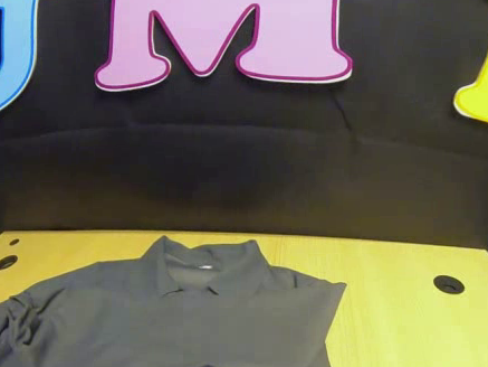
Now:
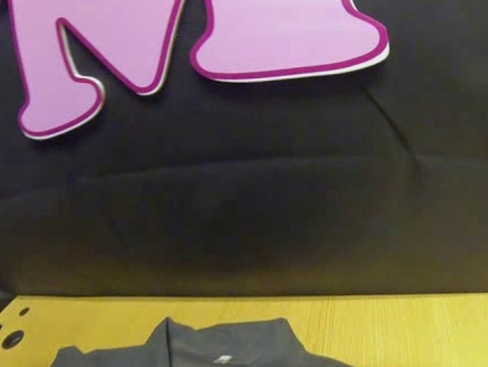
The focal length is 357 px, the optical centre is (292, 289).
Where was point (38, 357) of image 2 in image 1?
[32, 275]
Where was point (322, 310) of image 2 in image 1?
[276, 242]
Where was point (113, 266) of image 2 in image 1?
[119, 199]
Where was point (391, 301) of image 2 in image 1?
[327, 241]
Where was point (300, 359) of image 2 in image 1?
[264, 268]
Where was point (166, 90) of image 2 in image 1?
[214, 75]
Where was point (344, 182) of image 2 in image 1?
[309, 149]
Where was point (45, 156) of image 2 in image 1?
[103, 104]
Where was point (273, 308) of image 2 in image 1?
[240, 240]
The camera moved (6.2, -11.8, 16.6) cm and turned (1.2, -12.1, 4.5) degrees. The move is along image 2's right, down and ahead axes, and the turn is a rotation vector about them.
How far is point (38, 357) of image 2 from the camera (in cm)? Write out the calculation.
In image 1: (32, 275)
Lens distortion: too large to triangulate
Depth ≈ 47.0 cm
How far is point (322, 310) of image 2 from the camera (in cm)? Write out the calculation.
In image 1: (276, 242)
Lens distortion: too large to triangulate
Depth ≈ 47.7 cm
